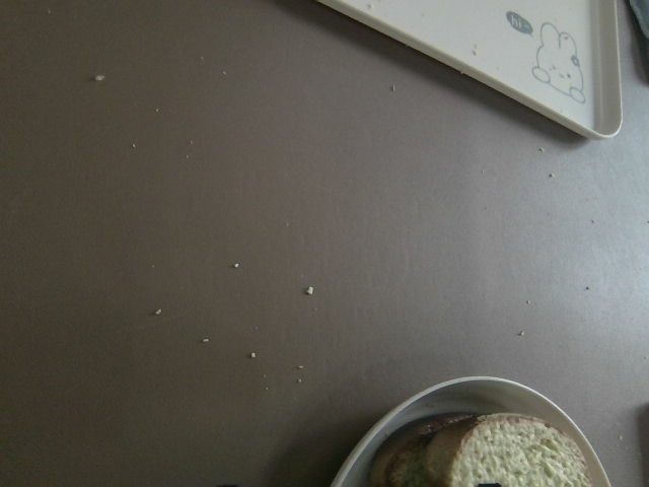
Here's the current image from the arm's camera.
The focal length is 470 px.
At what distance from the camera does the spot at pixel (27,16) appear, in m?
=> Its depth is about 0.212m.
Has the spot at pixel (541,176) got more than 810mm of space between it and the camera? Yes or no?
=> no
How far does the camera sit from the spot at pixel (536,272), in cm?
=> About 32.1cm.
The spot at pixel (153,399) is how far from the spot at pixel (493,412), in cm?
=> approx 17.5cm
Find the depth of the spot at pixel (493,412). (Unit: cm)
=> Around 25.6cm.
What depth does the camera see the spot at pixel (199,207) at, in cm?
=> Estimated at 22.8cm.
